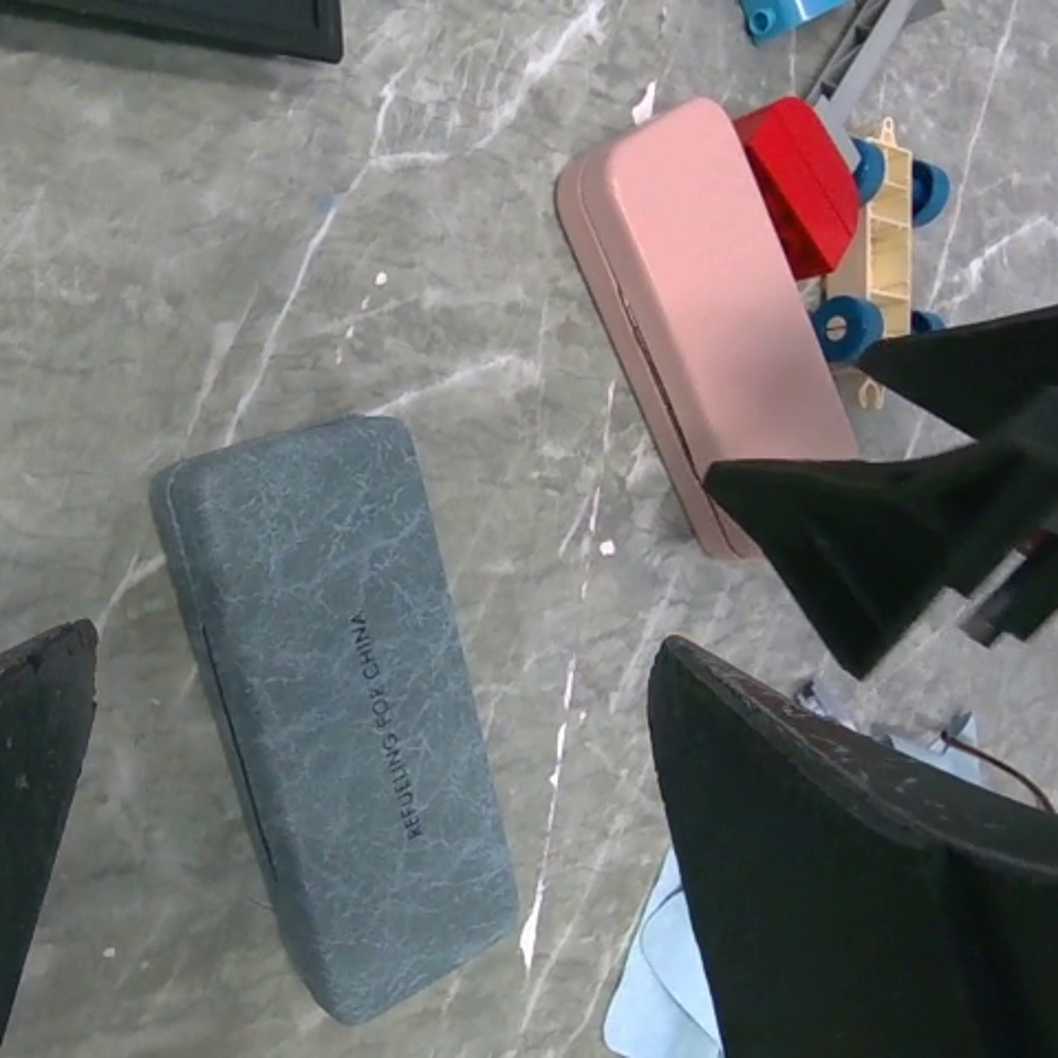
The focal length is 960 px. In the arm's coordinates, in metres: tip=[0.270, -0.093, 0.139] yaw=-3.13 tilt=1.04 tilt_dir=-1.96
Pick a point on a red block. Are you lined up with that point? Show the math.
Red block: at (803, 175)
Spot straight below the gripper: (126, 609)
Error right in the image ≈ 0.235 m
Error up in the image ≈ 0.158 m
Image right, in the arm's axes = (cos(yaw), sin(yaw)) = (cos(-3.13), sin(-3.13)) = (-1.000, -0.012)
Image up, in the arm's axes = (-sin(yaw), cos(yaw)) = (0.012, -1.000)
Move = error right × image right + error up × image up = 0.235 × (-1.000, -0.012) + 0.158 × (0.012, -1.000) = (-0.233, -0.161) m
New position = tip + move = (0.270, -0.093) + (-0.233, -0.161) = (0.037, -0.254) m
Distance to move = √((-0.233)² + (-0.161)²) = 0.283 m
Lined up (within 0.02 m)? 0.283 ≥ 0.02, so no
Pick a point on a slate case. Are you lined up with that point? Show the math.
Slate case: at (296, 530)
Spot straight below the gripper: (126, 609)
Error right in the image ≈ 0.032 m
Error up in the image ≈ 0.022 m
Image right, in the arm's axes = (cos(yaw), sin(yaw)) = (cos(-3.13), sin(-3.13)) = (-1.000, -0.012)
Image up, in the arm's axes = (-sin(yaw), cos(yaw)) = (0.012, -1.000)
Move = error right × image right + error up × image up = 0.032 × (-1.000, -0.012) + 0.022 × (0.012, -1.000) = (-0.032, -0.022) m
New position = tip + move = (0.270, -0.093) + (-0.032, -0.022) = (0.238, -0.115) m
Distance to move = √((-0.032)² + (-0.022)²) = 0.039 m
Lined up (within 0.02 m)? 0.039 ≥ 0.02, so no
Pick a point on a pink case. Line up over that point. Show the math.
Pink case: at (666, 221)
Spot straight below the gripper: (126, 609)
Error right in the image ≈ 0.167 m
Error up in the image ≈ 0.128 m
Image right, in the arm's axes = (cos(yaw), sin(yaw)) = (cos(-3.13), sin(-3.13)) = (-1.000, -0.012)
Image up, in the arm's axes = (-sin(yaw), cos(yaw)) = (0.012, -1.000)
Move = error right × image right + error up × image up = 0.167 × (-1.000, -0.012) + 0.128 × (0.012, -1.000) = (-0.165, -0.130) m
New position = tip + move = (0.270, -0.093) + (-0.165, -0.130) = (0.105, -0.223) m
Distance to move = √((-0.165)² + (-0.130)²) = 0.210 m
Lined up before moving (within 0.02 m)? 0.210 ≥ 0.02, so no
